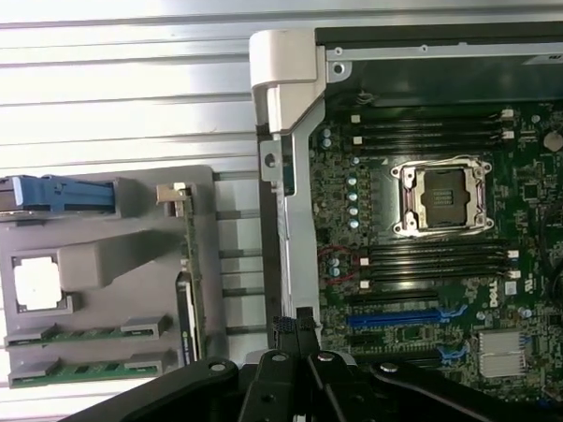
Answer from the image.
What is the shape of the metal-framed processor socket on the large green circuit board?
Roughly square
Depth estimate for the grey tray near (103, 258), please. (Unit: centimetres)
23.4
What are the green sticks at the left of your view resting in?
A grey tray
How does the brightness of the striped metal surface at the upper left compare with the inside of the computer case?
The striped surface is much brighter than the inside of the case.
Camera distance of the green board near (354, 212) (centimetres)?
35.3
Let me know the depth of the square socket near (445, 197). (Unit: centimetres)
36.3
